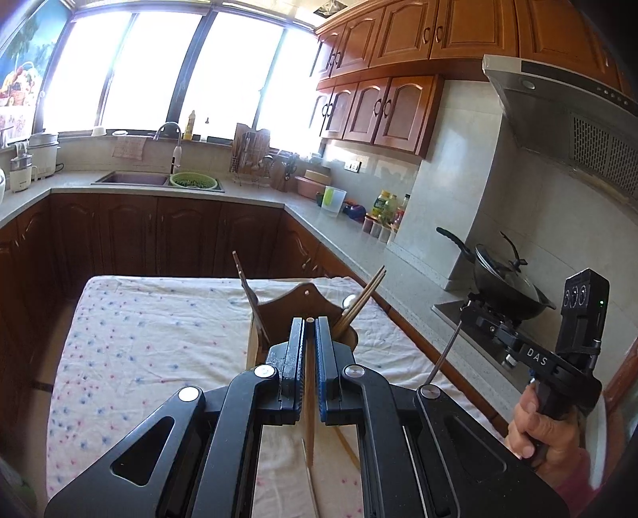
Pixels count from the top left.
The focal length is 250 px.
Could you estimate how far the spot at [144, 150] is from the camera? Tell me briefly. Roughly 1.30 m.
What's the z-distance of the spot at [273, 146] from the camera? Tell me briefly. Roughly 1.88 m from the viewpoint.
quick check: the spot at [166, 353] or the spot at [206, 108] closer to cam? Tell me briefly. Closer: the spot at [166, 353]
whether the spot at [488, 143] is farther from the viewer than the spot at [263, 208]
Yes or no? No.
